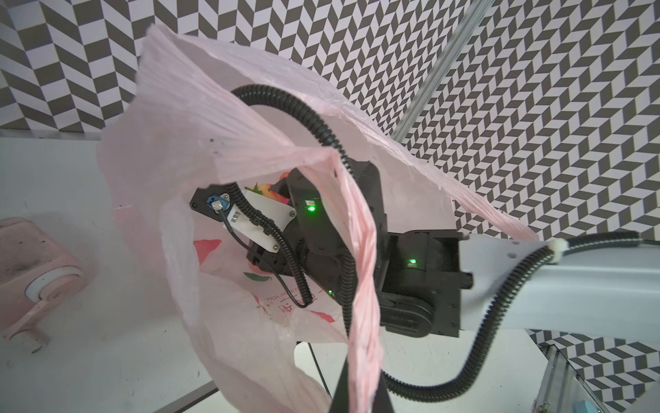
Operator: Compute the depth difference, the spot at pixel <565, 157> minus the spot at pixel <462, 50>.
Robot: Depth difference is -9.6 cm.
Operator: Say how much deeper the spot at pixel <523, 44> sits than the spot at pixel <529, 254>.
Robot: It's 37.9 cm deeper.
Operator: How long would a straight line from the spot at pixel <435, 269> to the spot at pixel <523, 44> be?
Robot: 64.7 cm
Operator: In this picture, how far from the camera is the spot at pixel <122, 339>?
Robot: The camera is 24.0 cm from the spot at pixel <122, 339>.
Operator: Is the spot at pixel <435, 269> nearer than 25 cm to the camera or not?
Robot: yes
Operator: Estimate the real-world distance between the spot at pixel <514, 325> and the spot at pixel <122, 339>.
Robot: ~36.7 cm
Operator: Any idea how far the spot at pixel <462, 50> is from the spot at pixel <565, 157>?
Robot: I'd say 36.3 cm.
